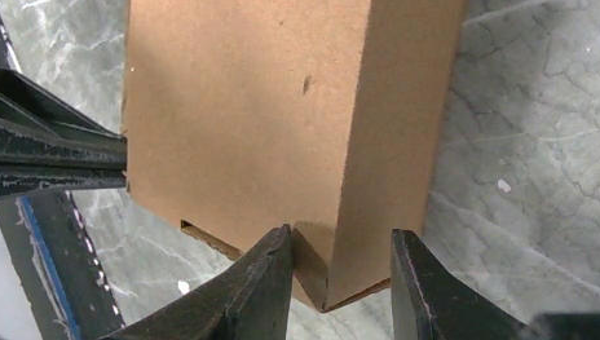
Can you tell me whether the surface at (x=203, y=327) or the surface at (x=260, y=135) is closer to the camera?
(A) the surface at (x=203, y=327)
(B) the surface at (x=260, y=135)
A

How far off is the surface at (x=446, y=184) from whoever took this picture?
(A) 95 millimetres
(B) 53 millimetres
(C) 172 millimetres
(D) 309 millimetres
C

Depth of the surface at (x=127, y=88) from the viewer?
(A) 100 millimetres
(B) 691 millimetres
(C) 362 millimetres
(D) 190 millimetres
D

Work out how far the surface at (x=458, y=164) is from the camera's viewpoint.
(A) 325 millimetres
(B) 87 millimetres
(C) 168 millimetres
C

Estimate the real-world distance between the surface at (x=260, y=135) and the surface at (x=226, y=182). No need to be exact.
21 millimetres

